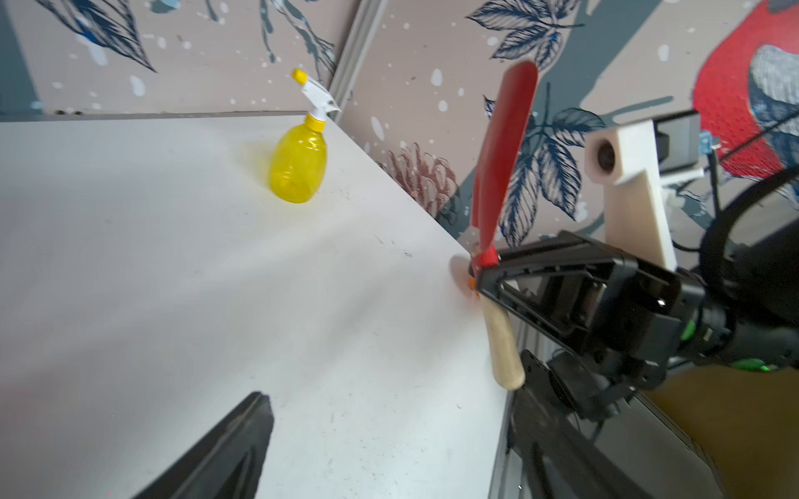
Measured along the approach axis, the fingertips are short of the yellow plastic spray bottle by 0.391 metres.
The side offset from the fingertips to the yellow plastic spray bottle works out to 0.146 metres to the left.
